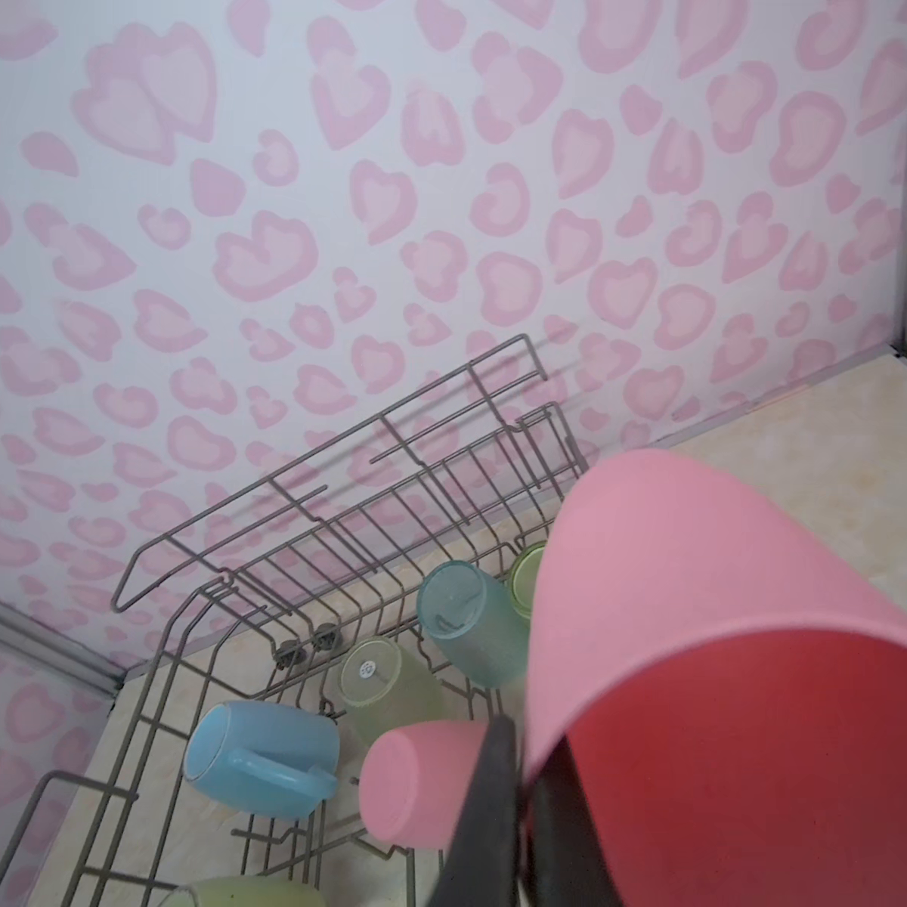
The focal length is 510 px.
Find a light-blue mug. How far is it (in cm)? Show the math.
Location: (261, 758)
Opposite edges: (189, 743), (334, 773)
Size in the image = sqrt((334 - 189)**2 + (773 - 743)**2) = 148 px
Real size ~ 12.1 cm
Depth = focal length * real size / size in the image = 510 * 12.1 / 148 = 41.7 cm
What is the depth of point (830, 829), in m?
0.107
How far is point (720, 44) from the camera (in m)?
0.416
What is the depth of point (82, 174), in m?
0.422
